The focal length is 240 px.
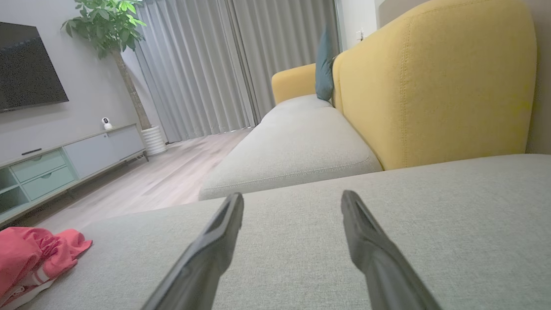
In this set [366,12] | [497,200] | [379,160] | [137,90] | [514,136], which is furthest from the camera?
[137,90]

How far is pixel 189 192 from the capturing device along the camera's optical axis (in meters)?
1.72

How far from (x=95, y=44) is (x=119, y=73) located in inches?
17.46

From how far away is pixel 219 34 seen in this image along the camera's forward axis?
3.65 metres

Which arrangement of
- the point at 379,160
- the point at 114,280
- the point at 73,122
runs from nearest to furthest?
the point at 114,280
the point at 379,160
the point at 73,122

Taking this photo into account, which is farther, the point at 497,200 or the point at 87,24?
the point at 87,24

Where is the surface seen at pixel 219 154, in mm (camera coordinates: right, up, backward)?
(-575, -2, -2582)

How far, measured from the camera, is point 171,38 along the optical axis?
12.370ft

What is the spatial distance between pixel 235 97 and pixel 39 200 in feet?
8.64

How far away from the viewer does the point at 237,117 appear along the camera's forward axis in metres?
3.95

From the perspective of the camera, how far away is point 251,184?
2.282 feet

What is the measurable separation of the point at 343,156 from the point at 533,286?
52.2 centimetres

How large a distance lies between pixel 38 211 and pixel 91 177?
0.50 m

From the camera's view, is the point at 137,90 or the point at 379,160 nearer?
the point at 379,160

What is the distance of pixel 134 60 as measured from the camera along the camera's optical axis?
384.2 centimetres

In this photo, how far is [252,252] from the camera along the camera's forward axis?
0.996 feet

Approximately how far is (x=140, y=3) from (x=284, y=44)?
6.983 feet

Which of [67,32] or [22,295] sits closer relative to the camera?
[22,295]

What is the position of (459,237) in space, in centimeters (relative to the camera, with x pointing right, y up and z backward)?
(20.0, -8.9, -24.3)

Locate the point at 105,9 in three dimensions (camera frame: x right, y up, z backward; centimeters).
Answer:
(-190.0, 162.8, -291.8)

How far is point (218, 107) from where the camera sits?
395.0 cm

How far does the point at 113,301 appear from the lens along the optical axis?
28.5cm

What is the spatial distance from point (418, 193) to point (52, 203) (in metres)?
3.07
